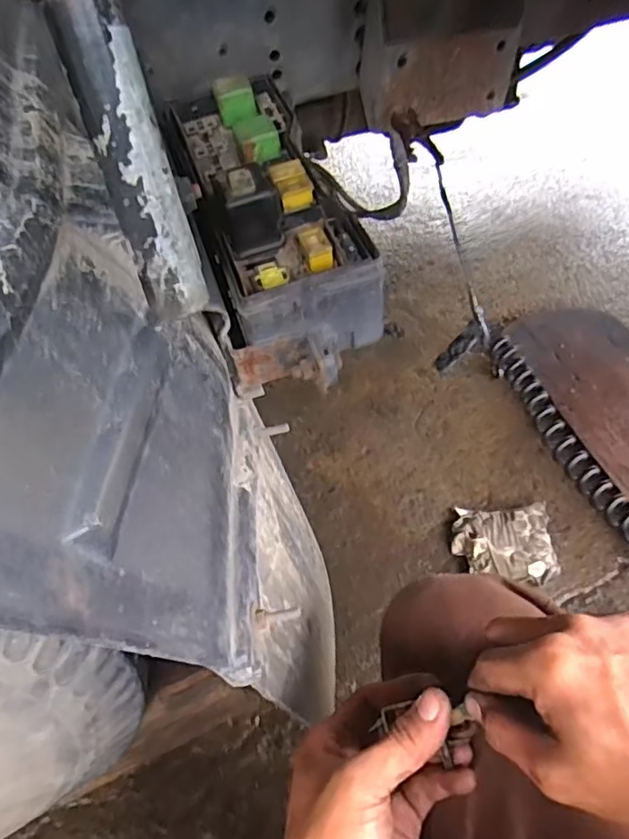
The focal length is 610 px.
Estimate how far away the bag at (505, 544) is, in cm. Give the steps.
Edge pixels: (449, 546), (553, 546)
Actual span ~ 14.3 cm
Span in pixels = 553 - 449 = 104 px
Depth = focal length * actual span / span in pixels = 610 * 14.3 / 104 = 83.9 cm
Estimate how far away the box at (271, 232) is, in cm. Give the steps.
Edge pixels: (253, 80), (342, 352)
Actual span ~ 19.4 cm
Span in pixels = sqrt((342 - 253)**2 + (352 - 80)**2) = 286 px
Depth = focal length * actual span / span in pixels = 610 * 19.4 / 286 = 41.4 cm
